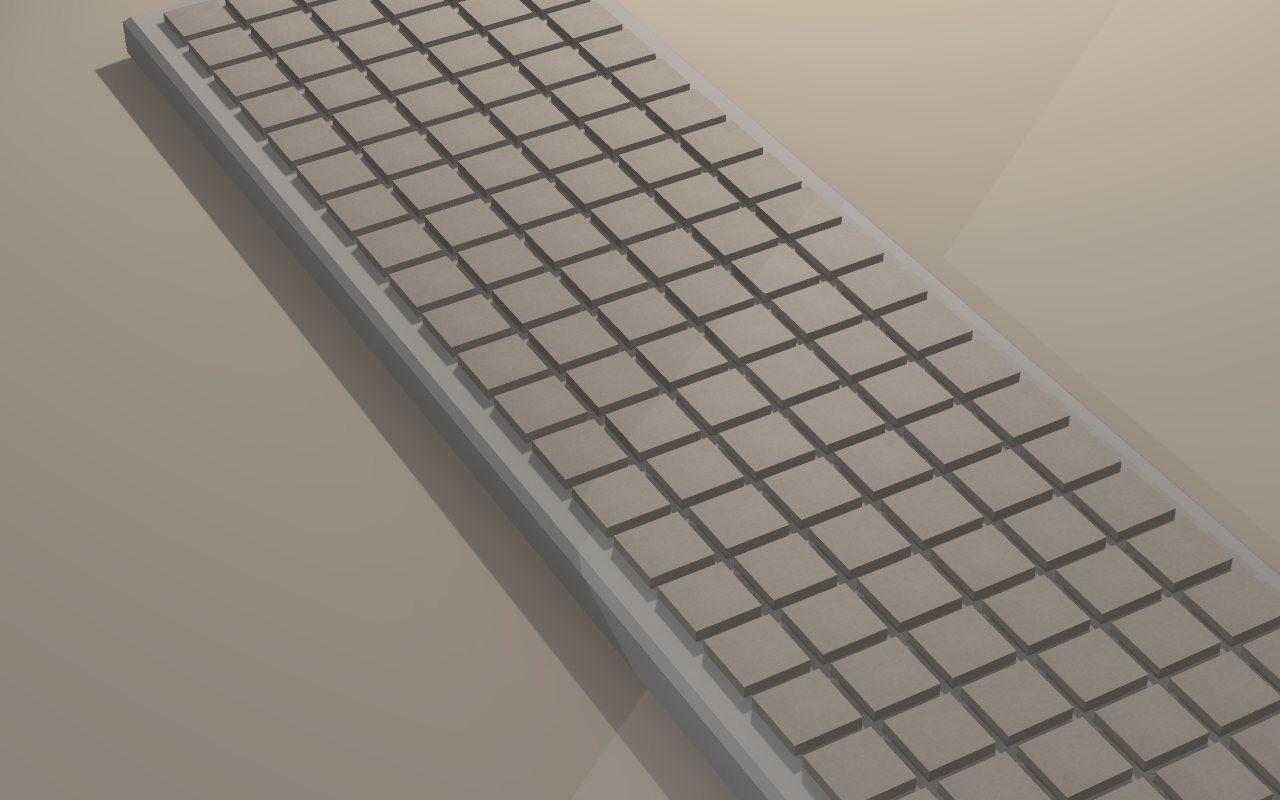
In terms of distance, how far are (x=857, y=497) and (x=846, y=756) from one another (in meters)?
0.08

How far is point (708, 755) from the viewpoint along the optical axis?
0.52 metres

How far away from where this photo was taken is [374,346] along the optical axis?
62.7cm

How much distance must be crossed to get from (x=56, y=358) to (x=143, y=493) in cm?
6.0

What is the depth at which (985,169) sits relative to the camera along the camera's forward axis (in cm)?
69.7

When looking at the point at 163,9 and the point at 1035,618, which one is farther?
the point at 163,9

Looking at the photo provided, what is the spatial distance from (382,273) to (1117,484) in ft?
0.62

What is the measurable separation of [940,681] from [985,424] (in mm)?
86

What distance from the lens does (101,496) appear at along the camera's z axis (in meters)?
0.59

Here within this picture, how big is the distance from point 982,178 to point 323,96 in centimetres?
18.1

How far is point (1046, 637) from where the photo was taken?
1.726ft

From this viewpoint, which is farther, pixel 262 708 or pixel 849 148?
pixel 849 148

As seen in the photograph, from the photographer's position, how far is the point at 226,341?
63.8 centimetres

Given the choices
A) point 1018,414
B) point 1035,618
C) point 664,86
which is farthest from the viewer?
point 664,86

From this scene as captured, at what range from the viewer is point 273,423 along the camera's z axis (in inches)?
24.07

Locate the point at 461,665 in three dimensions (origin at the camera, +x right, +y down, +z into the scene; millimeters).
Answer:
(-38, 57, 545)

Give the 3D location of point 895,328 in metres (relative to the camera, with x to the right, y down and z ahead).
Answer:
(0.061, -0.017, 0.611)

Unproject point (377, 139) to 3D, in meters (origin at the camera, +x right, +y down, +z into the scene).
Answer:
(-0.070, -0.070, 0.682)

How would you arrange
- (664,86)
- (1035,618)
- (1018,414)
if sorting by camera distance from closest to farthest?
(1035,618), (1018,414), (664,86)

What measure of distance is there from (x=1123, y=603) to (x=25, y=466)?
0.839ft

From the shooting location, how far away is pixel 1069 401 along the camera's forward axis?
593mm

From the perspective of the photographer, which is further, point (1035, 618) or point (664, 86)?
point (664, 86)

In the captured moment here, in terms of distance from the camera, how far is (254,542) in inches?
22.72
